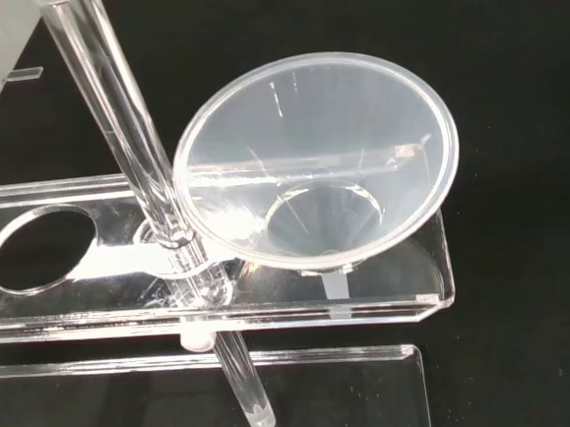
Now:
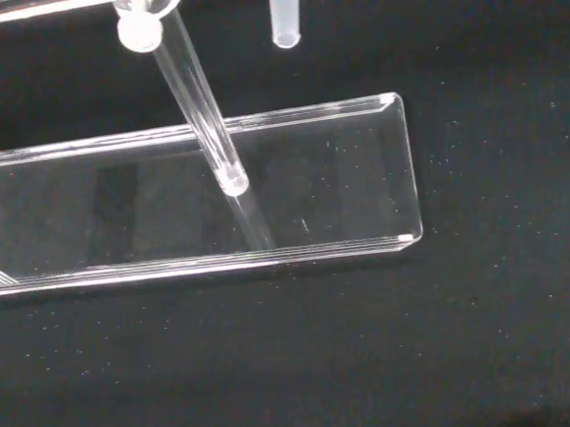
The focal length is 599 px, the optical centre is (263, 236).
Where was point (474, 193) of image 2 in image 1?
out of view
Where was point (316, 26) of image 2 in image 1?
hidden
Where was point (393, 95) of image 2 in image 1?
[412, 347]
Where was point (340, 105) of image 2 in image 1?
[363, 350]
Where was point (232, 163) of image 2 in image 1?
[263, 406]
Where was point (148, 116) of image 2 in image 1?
hidden
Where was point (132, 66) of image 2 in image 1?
hidden
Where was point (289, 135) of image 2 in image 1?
[316, 374]
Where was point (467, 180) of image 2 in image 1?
out of view
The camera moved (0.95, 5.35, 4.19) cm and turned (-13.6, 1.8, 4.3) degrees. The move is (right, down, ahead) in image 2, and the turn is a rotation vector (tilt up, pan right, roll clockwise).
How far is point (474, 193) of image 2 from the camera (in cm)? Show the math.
In image 1: out of view, so can't triangulate
Depth by eye: about 32.2 cm
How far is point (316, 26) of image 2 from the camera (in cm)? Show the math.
In image 1: hidden, so can't triangulate
Depth by eye: about 39.4 cm
